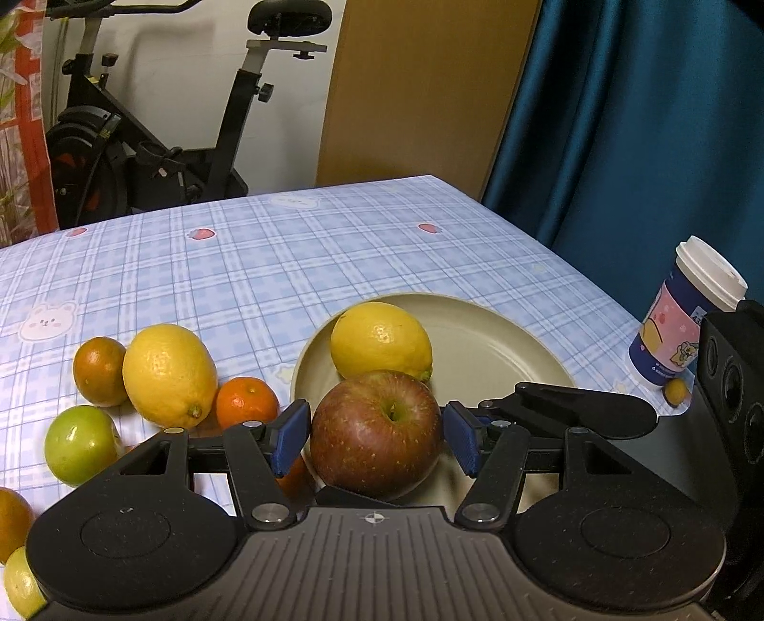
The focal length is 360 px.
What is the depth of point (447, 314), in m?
0.27
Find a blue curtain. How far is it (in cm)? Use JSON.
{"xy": [644, 119], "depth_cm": 31.3}
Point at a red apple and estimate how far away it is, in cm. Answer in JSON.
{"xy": [376, 433], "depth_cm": 12.7}
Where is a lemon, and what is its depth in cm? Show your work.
Location: (382, 340)
Opposite edges: (330, 338), (430, 343)
Size in pixels = sqrt((430 - 330)^2 + (343 - 338)^2) = 100 px
Physical size: about 5.7 cm
Depth = focal length * physical size / size in pixels = 360 * 5.7 / 100 = 20.5 cm
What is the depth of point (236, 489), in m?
0.07
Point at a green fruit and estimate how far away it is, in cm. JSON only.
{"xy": [79, 444], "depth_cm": 11.7}
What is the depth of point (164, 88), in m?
0.84
